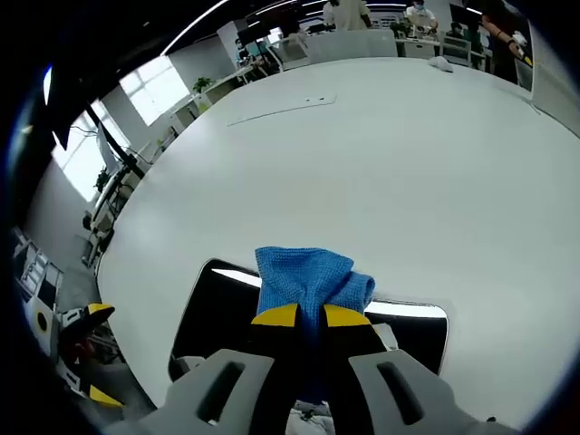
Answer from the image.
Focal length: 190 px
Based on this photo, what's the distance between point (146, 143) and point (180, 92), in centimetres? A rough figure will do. 157 cm
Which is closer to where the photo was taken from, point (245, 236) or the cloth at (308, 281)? The cloth at (308, 281)
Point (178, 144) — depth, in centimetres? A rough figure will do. 57 cm
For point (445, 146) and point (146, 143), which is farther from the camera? Point (146, 143)
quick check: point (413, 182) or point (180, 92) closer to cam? Point (413, 182)
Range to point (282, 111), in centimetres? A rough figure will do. 37 cm
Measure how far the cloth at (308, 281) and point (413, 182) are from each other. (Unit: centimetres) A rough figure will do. 15 cm
